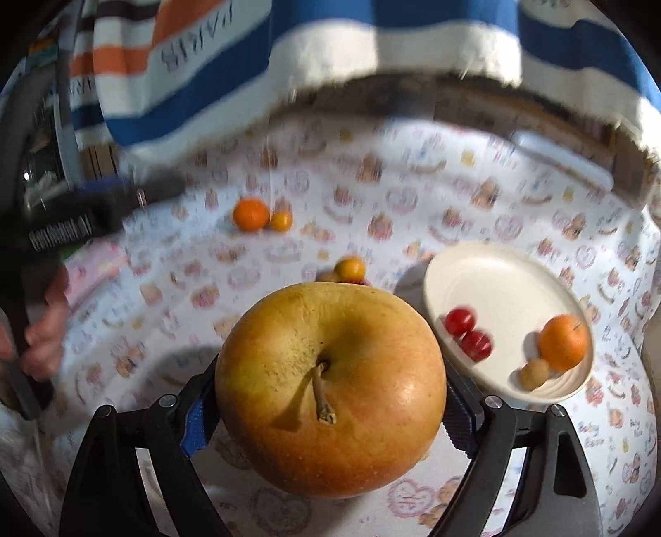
> Q: distance between the small brown fruit seen at <535, 373> and the cream plate seen at <507, 289>? Use a full sentence.
Measured point to point, the small brown fruit seen at <535, 373> and the cream plate seen at <507, 289> are 11.2cm apart.
> Q: distance between point <191, 294> and the big yellow-red apple seen at <330, 387>? Use a full sentence.
Measured point to point, point <191, 294> and the big yellow-red apple seen at <330, 387> are 22.0cm apart.
> Q: distance between point <448, 450> and point <236, 165>? Tell me briefly.
Measured point to point, point <448, 450> and point <236, 165> are 39.9cm apart.
> Q: distance between point <230, 468> and point <291, 209>? Tell me briefly.
Measured point to point, point <230, 468> and point <291, 209> are 30.1cm apart.
> Q: distance between point <331, 392> and point <319, 314>? Tell me briefly.
Measured point to point, point <331, 392> and point <319, 314> are 2.7cm apart.
> Checking: how far is the cream plate seen at <507, 289> from my camera right now? Use a full sentence.
Along the camera's viewing axis, the cream plate seen at <507, 289> is 22.2cm out.
